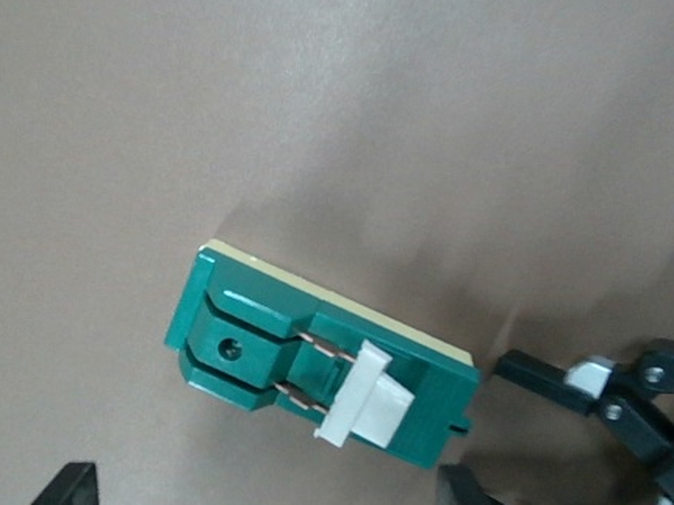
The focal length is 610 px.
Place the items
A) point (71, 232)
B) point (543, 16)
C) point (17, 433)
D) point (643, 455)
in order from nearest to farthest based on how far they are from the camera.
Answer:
1. point (643, 455)
2. point (543, 16)
3. point (71, 232)
4. point (17, 433)

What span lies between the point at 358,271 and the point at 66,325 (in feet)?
0.442

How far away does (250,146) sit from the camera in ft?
0.803

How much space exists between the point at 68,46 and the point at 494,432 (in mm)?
240

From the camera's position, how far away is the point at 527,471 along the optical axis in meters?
0.262

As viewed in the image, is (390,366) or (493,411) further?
(493,411)

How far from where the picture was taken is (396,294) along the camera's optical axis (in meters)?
0.252

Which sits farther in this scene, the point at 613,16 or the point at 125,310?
the point at 125,310

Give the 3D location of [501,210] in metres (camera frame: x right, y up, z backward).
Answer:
(0.064, 0.016, -0.242)

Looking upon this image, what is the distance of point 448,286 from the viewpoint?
0.249 m

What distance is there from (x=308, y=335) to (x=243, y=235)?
0.185ft

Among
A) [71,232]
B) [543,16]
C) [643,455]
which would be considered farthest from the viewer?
[71,232]

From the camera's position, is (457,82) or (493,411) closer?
(457,82)

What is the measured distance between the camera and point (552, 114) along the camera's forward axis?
234 millimetres

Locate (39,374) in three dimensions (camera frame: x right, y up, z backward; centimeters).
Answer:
(-13.9, -5.7, -27.1)

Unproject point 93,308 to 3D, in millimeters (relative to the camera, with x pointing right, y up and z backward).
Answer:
(-109, -25, -263)

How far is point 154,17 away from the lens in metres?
0.238

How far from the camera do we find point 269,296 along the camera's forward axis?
22.0cm

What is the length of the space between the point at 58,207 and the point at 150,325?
0.214 feet

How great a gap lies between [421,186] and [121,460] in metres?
0.186

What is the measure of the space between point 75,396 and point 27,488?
0.059 metres

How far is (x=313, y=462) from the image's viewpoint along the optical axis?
0.882 feet

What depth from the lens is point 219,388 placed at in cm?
21.6
